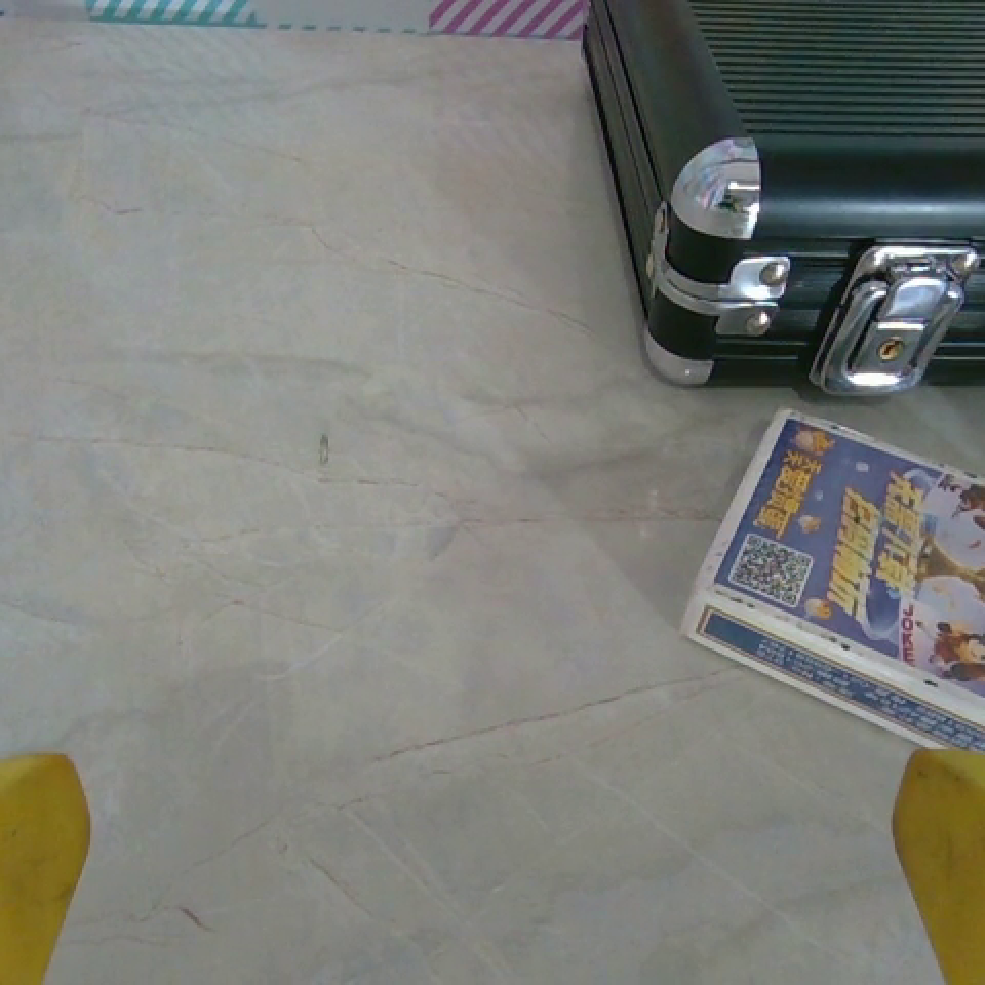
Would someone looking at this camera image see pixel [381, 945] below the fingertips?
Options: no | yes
yes
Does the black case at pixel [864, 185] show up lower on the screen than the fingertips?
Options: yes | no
no
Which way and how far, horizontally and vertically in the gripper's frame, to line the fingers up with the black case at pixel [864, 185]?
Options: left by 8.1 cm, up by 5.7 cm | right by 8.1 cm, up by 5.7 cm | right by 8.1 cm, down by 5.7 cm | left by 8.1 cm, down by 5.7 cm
right by 8.1 cm, up by 5.7 cm
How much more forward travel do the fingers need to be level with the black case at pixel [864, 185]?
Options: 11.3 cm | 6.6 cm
11.3 cm
